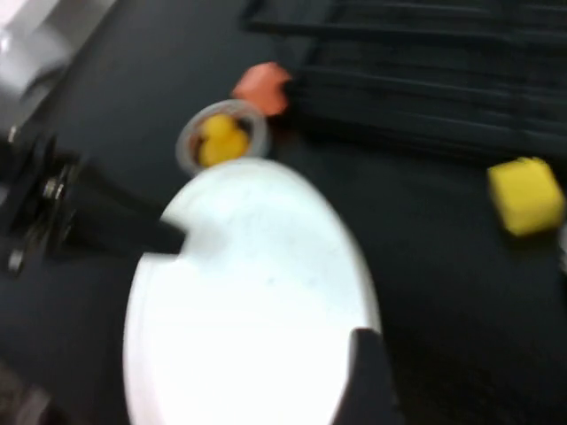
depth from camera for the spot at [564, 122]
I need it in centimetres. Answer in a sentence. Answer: The spot at [564, 122] sits about 42.4 cm away.
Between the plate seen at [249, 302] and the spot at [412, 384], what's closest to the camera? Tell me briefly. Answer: Should be the plate seen at [249, 302].
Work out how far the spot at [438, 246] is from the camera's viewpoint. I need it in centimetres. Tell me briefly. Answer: Depth: 41.5 cm.
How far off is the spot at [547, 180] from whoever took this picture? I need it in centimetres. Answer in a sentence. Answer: It's 38.1 cm away.
